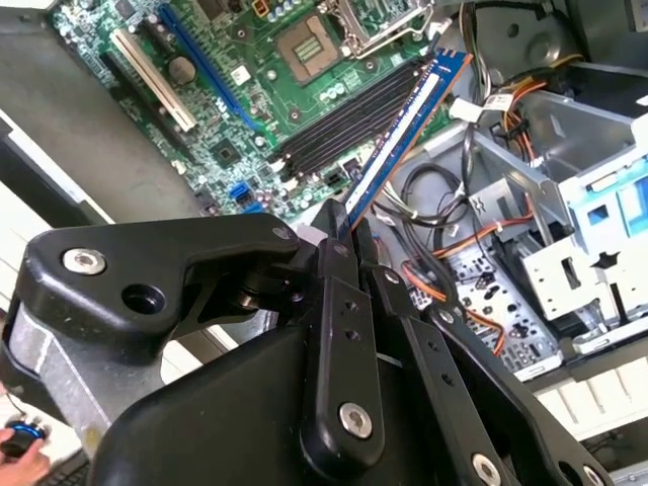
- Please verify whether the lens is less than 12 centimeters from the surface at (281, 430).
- Yes.
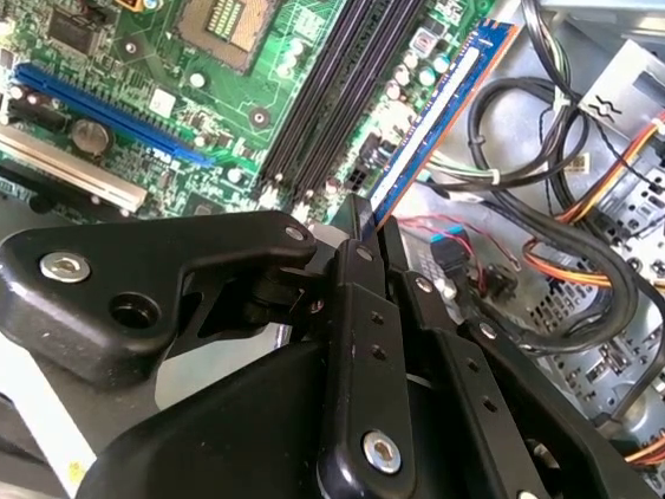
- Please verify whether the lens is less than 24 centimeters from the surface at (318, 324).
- Yes.
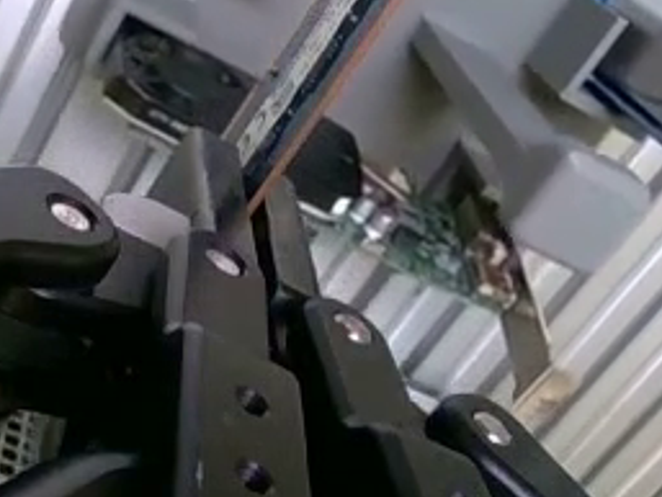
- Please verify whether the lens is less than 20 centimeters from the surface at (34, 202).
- Yes.
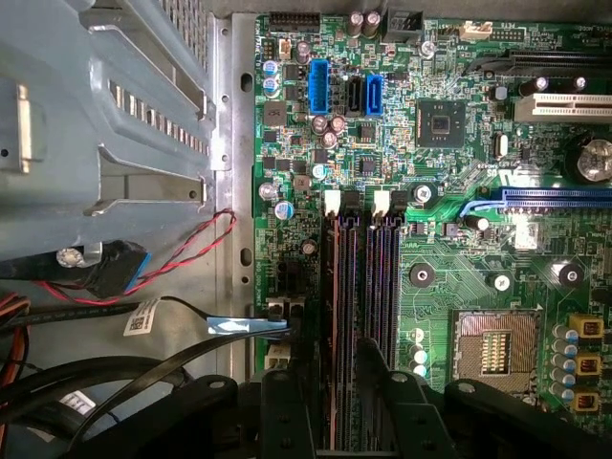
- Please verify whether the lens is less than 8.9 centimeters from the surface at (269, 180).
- No.
